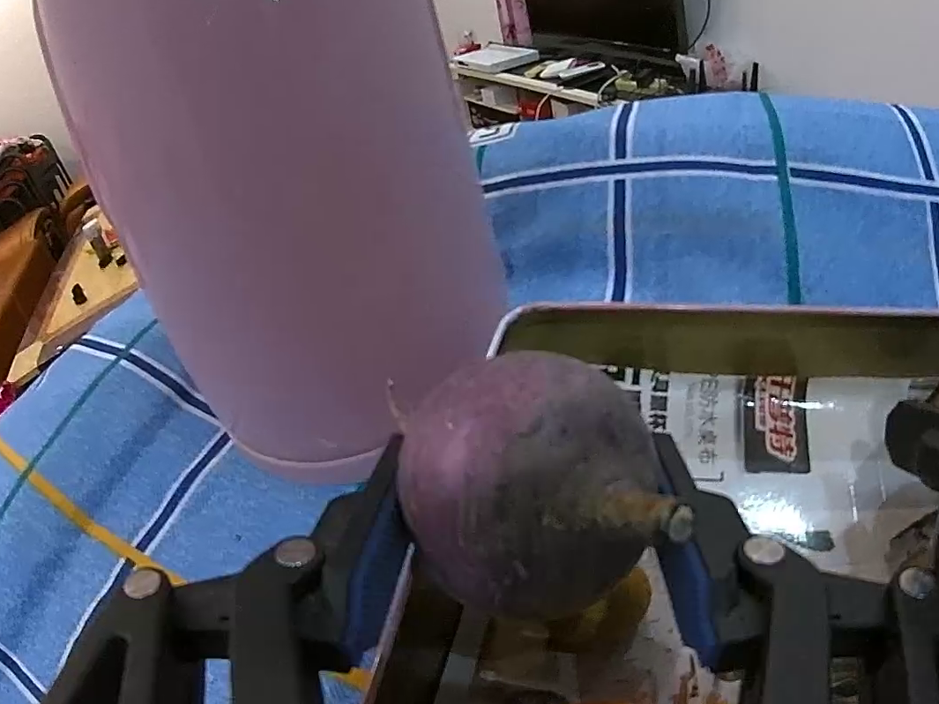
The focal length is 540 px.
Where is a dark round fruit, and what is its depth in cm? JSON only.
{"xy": [528, 466], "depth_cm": 8.3}
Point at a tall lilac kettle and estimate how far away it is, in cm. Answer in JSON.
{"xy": [239, 28], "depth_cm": 10.0}
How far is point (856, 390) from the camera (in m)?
0.16
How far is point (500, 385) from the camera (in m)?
0.09
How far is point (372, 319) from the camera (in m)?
0.15
